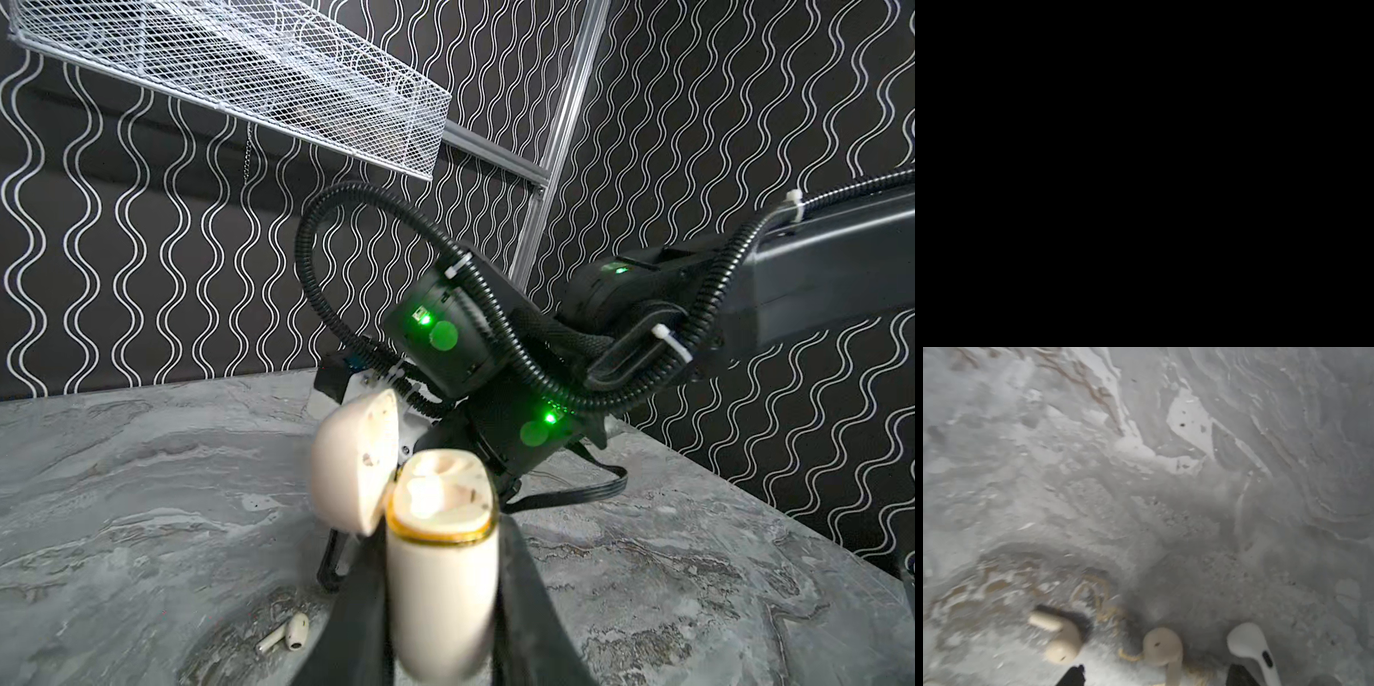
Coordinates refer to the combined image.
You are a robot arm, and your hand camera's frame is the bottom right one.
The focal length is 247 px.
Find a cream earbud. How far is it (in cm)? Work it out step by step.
Location: (1162, 650)
Edges: (1143, 659), (1183, 662)
Apparent size = sqrt((1183 - 1143)**2 + (662 - 659)**2) = 40 px
True size ~ 1.9 cm
Distance from the camera = focal length * true size / apparent size = 247 * 1.9 / 40 = 11.7 cm
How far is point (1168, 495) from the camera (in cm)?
12.7
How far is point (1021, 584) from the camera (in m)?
0.132
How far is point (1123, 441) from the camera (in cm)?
13.1
